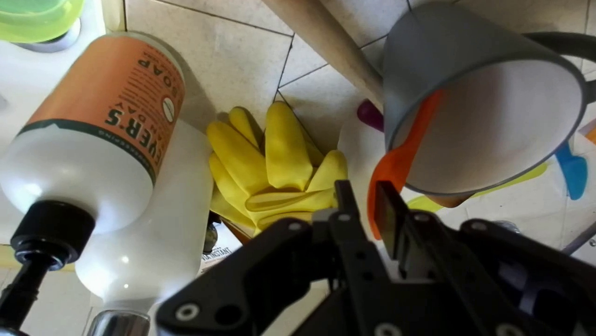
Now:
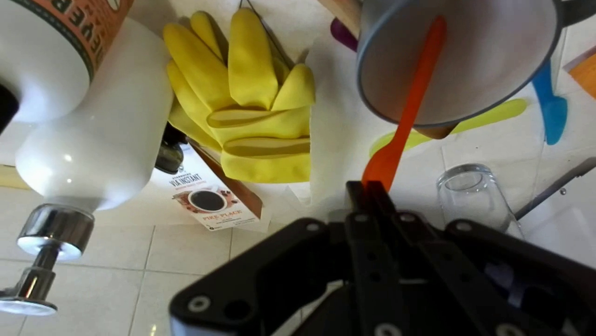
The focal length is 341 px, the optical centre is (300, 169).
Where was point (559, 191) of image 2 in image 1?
[589, 243]
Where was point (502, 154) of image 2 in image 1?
[526, 210]
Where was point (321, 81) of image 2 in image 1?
[351, 162]
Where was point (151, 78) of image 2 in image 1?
[195, 172]
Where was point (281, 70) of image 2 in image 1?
[315, 155]
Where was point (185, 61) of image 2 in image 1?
[226, 154]
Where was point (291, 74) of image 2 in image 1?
[325, 160]
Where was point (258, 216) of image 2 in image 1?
hidden
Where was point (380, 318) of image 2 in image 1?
on the gripper
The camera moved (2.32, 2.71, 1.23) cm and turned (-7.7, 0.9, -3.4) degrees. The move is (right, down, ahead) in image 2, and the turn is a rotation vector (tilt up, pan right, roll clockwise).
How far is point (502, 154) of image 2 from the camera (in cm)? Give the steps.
Same point in image 1: (526, 210)
Lens distortion: small
Corrected for the turn = (526, 210) rotated by (7.7, -0.9, 3.4) degrees = (515, 177)
Shift in y = 177 - 154 = 23 px
Pixels from centre = 177 - 169 = 8 px
Depth = (focal length × move down - pixels from centre × move ahead) / shift = (341 × 2.71 - 8 × 1.23) / 23 = (924.11 - 9.84) / 23 = 914.27 / 23 = 39.8 cm
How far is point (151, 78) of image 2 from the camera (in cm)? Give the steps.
Same point in image 1: (195, 172)
Lens distortion: small
Corrected for the turn = (195, 172) rotated by (7.7, -0.9, 3.4) degrees = (189, 119)
Shift in y = 119 - 78 = 41 px
Pixels from centre = 119 - 169 = -50 px
Depth = (focal length × move down - pixels from centre × move ahead) / shift = (341 × 2.71 - (-50) × 1.23) / 41 = (924.11 - (-61.5)) / 41 = 985.61 / 41 = 24.0 cm
